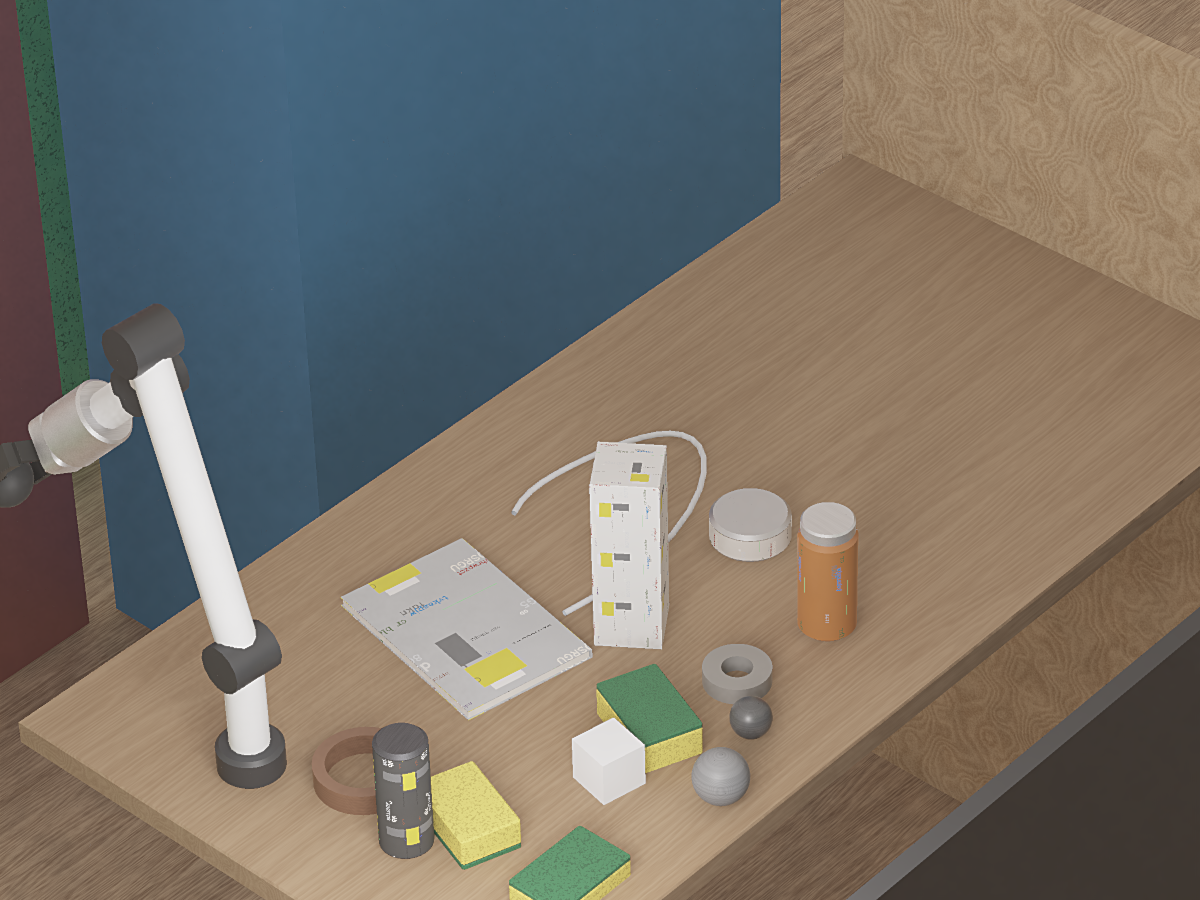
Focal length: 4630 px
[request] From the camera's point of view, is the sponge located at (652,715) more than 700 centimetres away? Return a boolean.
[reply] false
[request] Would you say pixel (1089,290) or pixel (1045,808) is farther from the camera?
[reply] pixel (1089,290)
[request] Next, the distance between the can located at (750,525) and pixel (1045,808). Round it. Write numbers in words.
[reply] sixty-one centimetres
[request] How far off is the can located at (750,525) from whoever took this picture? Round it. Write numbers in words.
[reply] four hundred seventy-three centimetres
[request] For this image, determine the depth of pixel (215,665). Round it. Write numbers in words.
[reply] four hundred forty-one centimetres
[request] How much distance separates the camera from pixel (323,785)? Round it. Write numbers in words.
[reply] four hundred forty-six centimetres
